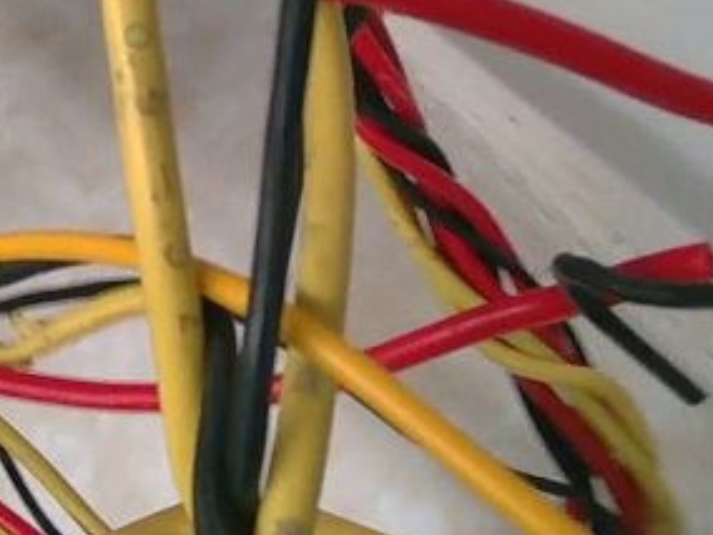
the depth at point (x=706, y=232)?
[A] 306 mm
[B] 629 mm
Answer: A
the depth at point (x=36, y=31)?
[A] 641 mm
[B] 392 mm
Answer: B
the depth at point (x=530, y=119)?
[A] 1486 mm
[B] 439 mm
[C] 808 mm
[D] 239 mm
Answer: D
the depth at point (x=41, y=1)?
[A] 399 mm
[B] 583 mm
Answer: A
